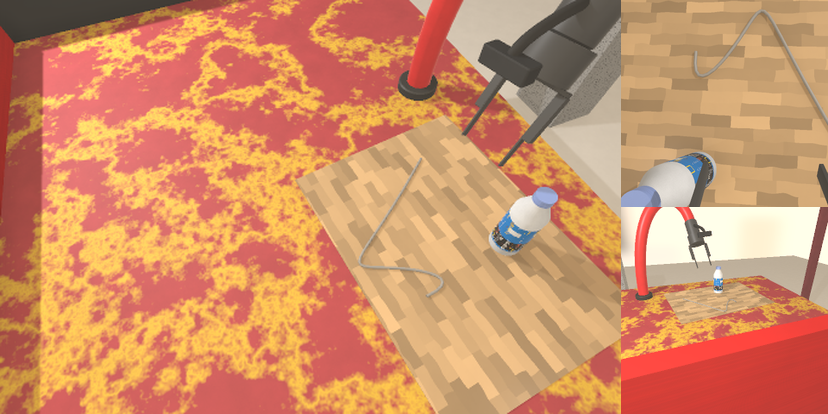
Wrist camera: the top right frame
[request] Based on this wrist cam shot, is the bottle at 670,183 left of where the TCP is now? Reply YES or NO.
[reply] YES
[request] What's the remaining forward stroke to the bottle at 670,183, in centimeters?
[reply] 3.7
